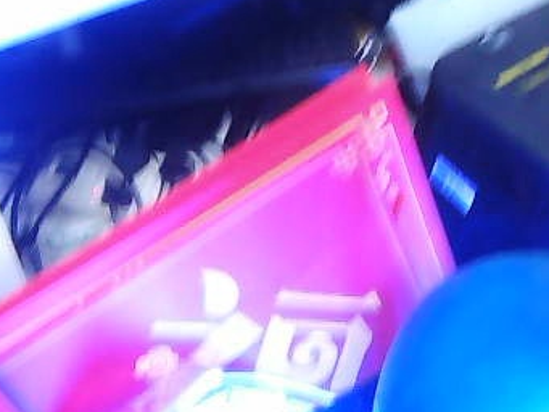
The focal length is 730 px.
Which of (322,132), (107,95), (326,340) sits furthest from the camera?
(107,95)

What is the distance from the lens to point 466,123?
2.009 ft

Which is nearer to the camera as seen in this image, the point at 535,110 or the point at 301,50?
the point at 535,110

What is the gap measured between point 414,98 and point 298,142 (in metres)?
0.259

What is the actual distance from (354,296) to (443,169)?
0.153 metres

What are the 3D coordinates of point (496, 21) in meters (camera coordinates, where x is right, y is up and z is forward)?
(0.224, 0.186, 0.718)

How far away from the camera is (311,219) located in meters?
0.534

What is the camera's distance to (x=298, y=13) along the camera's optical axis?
789 millimetres

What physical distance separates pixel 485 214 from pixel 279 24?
1.005 feet

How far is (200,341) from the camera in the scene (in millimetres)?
534

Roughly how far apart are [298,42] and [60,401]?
43.1 cm

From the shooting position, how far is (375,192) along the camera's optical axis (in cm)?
55.9

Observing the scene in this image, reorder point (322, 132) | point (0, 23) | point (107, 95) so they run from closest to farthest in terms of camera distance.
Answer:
point (0, 23), point (322, 132), point (107, 95)

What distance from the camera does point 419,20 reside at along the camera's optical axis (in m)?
0.674

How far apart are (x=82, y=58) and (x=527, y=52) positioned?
43.1cm

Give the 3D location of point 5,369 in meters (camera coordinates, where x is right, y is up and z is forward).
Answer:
(-0.160, -0.097, 0.457)

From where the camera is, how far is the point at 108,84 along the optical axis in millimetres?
740

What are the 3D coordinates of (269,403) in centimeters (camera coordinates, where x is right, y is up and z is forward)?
(-0.3, -16.3, 61.8)

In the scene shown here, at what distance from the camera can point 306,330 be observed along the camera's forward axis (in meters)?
0.595

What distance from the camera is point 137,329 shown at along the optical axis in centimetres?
49.7

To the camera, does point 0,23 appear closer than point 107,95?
Yes

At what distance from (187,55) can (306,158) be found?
307 millimetres

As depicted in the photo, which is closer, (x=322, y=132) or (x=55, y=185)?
(x=322, y=132)
